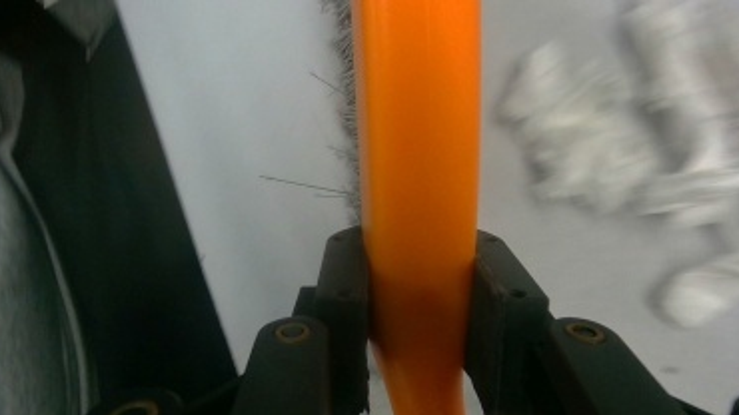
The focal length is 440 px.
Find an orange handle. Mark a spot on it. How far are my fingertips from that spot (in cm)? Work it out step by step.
Where the fingertips would meet: at (406, 272), depth: about 11.2 cm
Orange handle: at (416, 34), depth: about 7.6 cm
Ahead = object depth - fingertip depth = 7.6 - 11.2 = -3.6 cm
Right of the fingertips: about -0.1 cm
Down from the fingertips: about -4.5 cm
Straight-line distance = sqrt(ahead^2 + right^2 + down^2) = sqrt((-3.6)^2 + (-0.1)^2 + (-4.5)^2) = 5.8 cm
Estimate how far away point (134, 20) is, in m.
0.20
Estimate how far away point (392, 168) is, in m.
0.08
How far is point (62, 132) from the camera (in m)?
0.28
